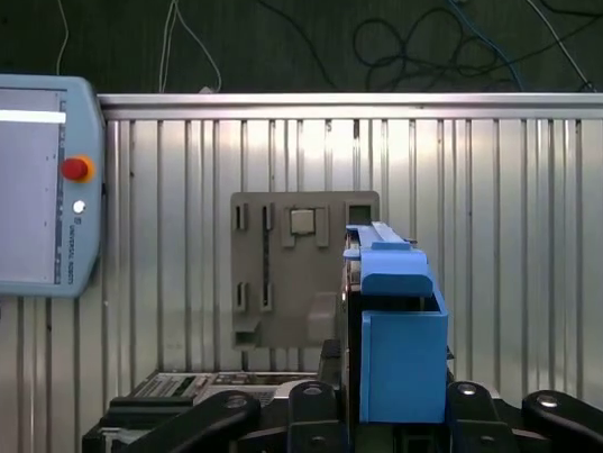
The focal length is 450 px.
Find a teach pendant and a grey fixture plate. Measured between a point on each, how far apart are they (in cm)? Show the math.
Teach pendant: pixel (40, 184), depth ≈ 59.3 cm
Grey fixture plate: pixel (293, 263), depth ≈ 62.3 cm
Gap across the image ≈ 35.4 cm
Depth gap = 62.3 - 59.3 = 3.0 cm
Distance = √(gap across the image² + depth gap²) = √(35.4² + 3.0²) = 35.5 cm
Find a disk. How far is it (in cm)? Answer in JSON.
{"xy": [400, 335], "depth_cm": 10.9}
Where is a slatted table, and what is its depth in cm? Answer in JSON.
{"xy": [512, 229], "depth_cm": 63.6}
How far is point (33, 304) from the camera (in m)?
0.629
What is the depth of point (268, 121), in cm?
63.6
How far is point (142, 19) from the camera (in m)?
1.481
